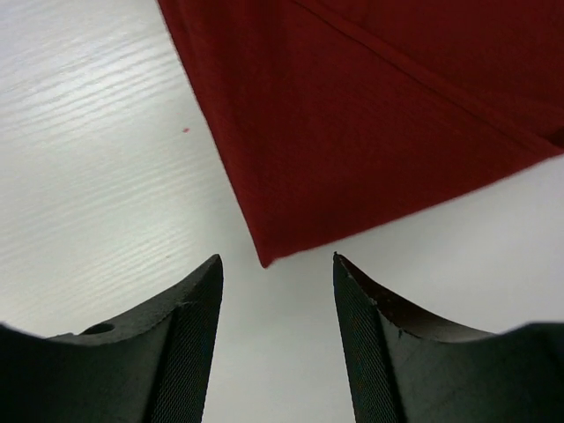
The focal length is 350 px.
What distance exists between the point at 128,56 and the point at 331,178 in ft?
0.473

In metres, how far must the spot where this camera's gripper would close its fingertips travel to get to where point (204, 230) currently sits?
0.093

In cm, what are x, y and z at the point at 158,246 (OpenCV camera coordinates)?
(-8.0, 2.2, 22.6)

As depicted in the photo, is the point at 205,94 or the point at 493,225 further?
the point at 493,225

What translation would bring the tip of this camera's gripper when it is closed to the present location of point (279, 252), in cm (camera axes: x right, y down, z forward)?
(0.2, 0.7, 8.7)

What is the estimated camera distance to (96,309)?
230 mm

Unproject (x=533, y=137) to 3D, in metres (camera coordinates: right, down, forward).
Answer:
(0.183, -0.054, 0.246)

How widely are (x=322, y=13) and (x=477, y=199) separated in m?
0.169

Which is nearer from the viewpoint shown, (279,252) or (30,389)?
(30,389)

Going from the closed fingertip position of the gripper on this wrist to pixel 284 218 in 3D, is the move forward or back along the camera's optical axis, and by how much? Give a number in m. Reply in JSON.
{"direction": "forward", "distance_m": 0.083}

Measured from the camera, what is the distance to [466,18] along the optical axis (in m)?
0.222

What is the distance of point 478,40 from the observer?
0.226 m

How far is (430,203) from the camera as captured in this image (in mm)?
244

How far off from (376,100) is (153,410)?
21.0 centimetres

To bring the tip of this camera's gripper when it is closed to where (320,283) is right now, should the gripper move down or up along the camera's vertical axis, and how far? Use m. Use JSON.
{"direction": "down", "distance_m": 0.030}

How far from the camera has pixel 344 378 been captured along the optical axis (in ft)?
0.876

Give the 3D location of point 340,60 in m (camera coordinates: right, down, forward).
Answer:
(0.038, -0.095, 0.214)

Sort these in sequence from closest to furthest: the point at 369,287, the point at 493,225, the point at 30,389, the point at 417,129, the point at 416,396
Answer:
the point at 30,389 < the point at 416,396 < the point at 369,287 < the point at 417,129 < the point at 493,225

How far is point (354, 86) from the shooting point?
8.61 inches

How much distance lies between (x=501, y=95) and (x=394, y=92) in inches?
3.16

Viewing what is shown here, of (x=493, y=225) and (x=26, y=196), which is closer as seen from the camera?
(x=26, y=196)

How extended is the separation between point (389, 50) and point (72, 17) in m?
0.188

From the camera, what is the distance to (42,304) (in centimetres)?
22.4

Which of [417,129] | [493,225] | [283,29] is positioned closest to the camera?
[283,29]

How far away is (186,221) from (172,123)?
0.062m

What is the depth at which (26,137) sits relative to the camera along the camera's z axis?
202 millimetres

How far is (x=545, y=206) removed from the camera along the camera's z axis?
0.858ft
